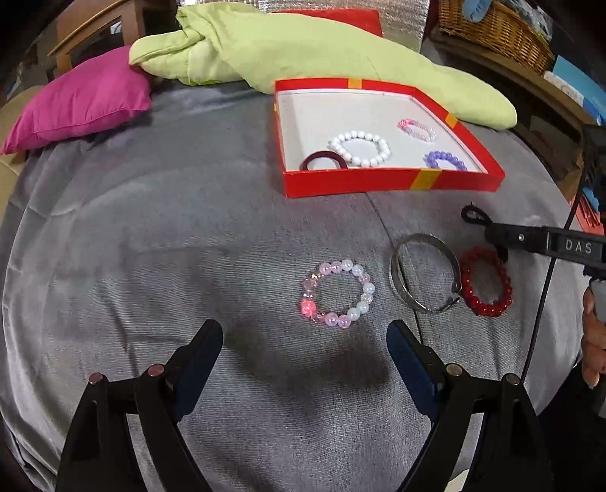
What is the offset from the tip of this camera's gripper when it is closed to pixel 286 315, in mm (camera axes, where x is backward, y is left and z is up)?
(-8, 9, 1)

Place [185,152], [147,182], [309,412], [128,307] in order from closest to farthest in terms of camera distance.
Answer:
[309,412]
[128,307]
[147,182]
[185,152]

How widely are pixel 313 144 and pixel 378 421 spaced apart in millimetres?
263

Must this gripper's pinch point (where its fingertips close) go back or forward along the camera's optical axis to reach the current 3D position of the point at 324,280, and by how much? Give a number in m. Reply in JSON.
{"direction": "forward", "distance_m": 0.021}

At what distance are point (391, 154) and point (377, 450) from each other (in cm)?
27.0

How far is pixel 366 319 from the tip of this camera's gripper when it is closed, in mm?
40

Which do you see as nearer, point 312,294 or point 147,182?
point 312,294

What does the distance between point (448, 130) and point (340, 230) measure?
0.935 feet

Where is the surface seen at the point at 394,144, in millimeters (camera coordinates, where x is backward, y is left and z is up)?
(-239, -109, 139)

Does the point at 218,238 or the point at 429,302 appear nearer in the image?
the point at 429,302

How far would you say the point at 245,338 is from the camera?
0.13m

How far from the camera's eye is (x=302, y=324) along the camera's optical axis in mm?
136

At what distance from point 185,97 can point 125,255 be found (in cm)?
36.0

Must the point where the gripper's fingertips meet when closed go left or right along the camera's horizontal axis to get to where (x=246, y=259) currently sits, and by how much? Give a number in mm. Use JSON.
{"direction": "left", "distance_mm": 39}

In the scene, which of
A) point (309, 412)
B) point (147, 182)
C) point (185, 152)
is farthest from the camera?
point (185, 152)

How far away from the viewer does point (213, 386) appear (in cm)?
11.6

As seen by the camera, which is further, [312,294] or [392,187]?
[392,187]

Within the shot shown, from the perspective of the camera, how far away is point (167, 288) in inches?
5.66

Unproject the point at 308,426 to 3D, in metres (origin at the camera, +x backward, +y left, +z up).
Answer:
(-0.107, -0.003, -0.094)

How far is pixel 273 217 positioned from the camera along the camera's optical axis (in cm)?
18.2

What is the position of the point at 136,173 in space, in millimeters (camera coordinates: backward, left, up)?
(-223, 209, 108)

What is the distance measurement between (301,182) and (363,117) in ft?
0.60

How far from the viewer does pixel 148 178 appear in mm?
213

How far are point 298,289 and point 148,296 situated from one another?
11.0 centimetres

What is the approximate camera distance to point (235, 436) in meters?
0.10

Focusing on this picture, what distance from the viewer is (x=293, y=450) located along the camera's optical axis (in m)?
0.10

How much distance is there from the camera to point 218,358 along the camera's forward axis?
0.404ft
